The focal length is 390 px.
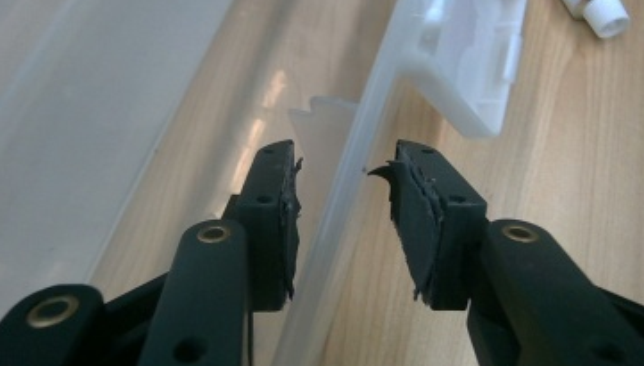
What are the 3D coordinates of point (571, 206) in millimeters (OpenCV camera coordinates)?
(111, 10, 173)

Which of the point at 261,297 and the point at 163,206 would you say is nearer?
the point at 261,297

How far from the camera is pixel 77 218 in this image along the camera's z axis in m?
0.199

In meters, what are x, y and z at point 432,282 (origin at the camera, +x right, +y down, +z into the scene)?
(0.024, 0.022, 0.084)

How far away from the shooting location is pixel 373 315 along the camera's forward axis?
0.546ft

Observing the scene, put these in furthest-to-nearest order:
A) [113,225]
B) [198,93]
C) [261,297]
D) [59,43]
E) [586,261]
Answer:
[59,43] → [198,93] → [113,225] → [586,261] → [261,297]

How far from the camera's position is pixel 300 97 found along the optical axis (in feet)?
0.689

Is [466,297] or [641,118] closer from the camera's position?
[466,297]

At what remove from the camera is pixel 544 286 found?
0.062 meters

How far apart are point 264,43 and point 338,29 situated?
1.71 inches

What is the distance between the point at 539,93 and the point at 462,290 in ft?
0.499

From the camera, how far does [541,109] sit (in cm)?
19.1

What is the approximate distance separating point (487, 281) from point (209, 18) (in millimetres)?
227

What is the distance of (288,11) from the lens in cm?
23.3

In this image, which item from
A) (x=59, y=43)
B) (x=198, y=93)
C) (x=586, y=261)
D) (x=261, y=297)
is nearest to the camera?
(x=261, y=297)

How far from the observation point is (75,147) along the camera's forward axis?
0.705 feet

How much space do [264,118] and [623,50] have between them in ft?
0.617

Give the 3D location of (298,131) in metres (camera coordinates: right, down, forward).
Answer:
(-0.011, -0.025, 0.189)

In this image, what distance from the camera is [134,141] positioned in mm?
212

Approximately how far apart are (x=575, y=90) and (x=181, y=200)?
0.675 ft

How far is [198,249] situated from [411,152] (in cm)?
5.9

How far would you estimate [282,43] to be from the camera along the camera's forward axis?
0.736 ft

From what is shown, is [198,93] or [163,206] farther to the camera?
[198,93]
